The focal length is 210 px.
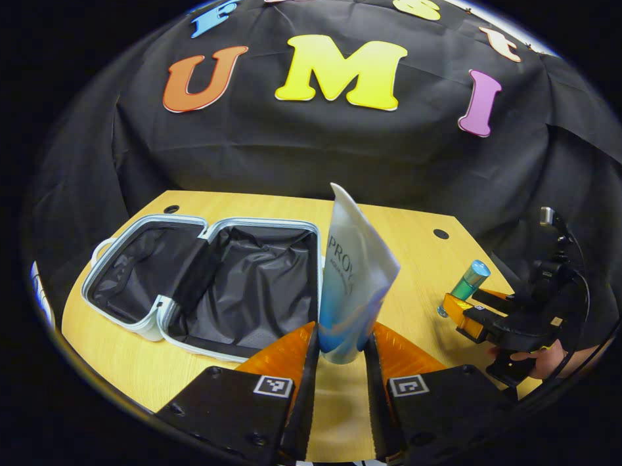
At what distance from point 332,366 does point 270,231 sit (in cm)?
30.1

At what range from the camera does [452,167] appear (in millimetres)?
528

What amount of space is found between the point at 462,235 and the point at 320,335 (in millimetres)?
626

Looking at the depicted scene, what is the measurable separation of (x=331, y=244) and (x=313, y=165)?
551 millimetres

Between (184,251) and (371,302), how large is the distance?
0.380 m

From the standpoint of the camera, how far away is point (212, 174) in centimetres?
63.2

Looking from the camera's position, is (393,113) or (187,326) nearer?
(187,326)

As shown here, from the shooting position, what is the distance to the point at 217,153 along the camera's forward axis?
1.912ft

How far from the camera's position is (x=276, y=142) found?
55.4cm

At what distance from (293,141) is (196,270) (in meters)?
0.461

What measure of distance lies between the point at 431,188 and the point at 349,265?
2.160 feet

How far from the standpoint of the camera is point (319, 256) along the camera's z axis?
339 millimetres

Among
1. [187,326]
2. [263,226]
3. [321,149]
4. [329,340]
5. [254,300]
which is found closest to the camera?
[329,340]

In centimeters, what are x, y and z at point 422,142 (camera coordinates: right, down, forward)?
(31.6, -31.2, 49.8)

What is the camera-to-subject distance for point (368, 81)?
0.407 metres

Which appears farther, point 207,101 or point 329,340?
point 207,101

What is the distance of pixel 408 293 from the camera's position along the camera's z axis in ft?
1.134

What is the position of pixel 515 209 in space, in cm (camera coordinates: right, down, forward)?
(78.1, -11.1, 50.7)

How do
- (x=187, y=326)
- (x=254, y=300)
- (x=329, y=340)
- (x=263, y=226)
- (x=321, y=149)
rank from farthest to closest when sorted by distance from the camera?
(x=321, y=149)
(x=263, y=226)
(x=254, y=300)
(x=187, y=326)
(x=329, y=340)

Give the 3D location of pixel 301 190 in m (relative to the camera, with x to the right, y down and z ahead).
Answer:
(-0.032, -0.155, 0.652)

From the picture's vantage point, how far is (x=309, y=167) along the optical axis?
1.965 ft

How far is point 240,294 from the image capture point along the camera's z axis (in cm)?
31.5
